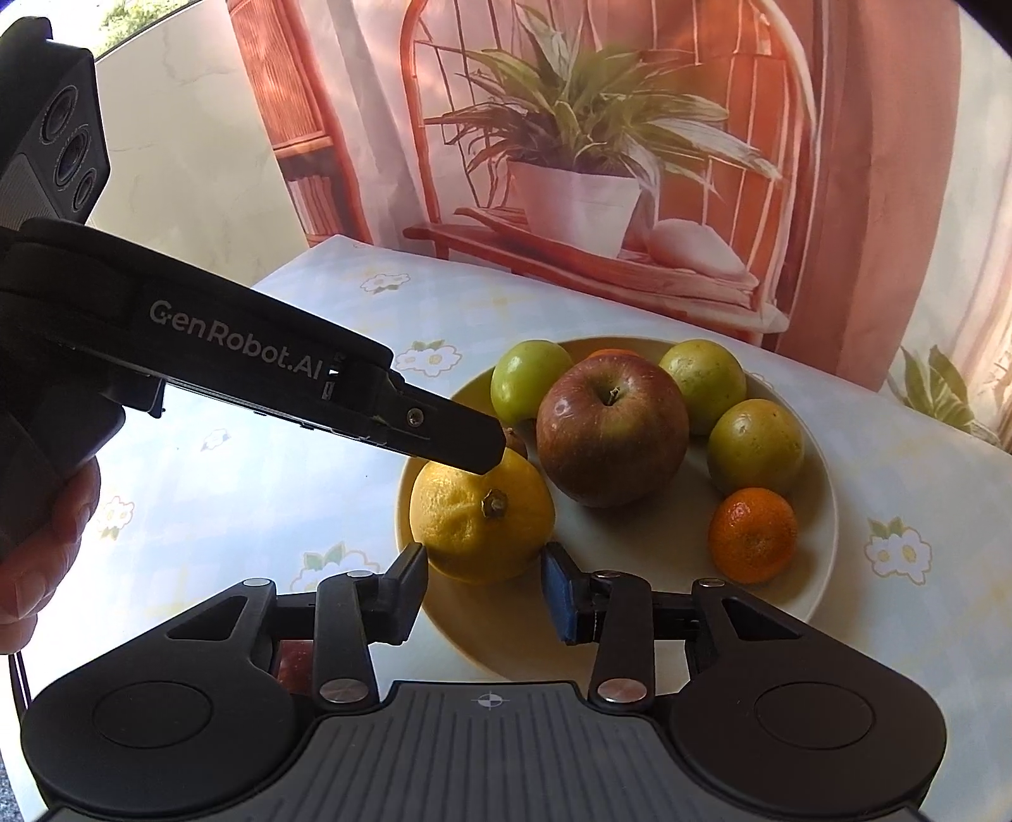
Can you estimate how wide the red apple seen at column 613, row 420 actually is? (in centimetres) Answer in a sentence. The span of the red apple seen at column 613, row 420 from edge to edge is 6.1cm.
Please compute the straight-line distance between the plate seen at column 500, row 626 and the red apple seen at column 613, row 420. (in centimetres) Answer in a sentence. A string stretched from the plate seen at column 500, row 626 to the red apple seen at column 613, row 420 would measure 8.9cm.
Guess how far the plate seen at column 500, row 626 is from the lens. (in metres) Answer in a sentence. The z-distance from the camera to the plate seen at column 500, row 626 is 0.173m.
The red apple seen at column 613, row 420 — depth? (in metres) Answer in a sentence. From the viewpoint of this photo, the red apple seen at column 613, row 420 is 0.171m away.
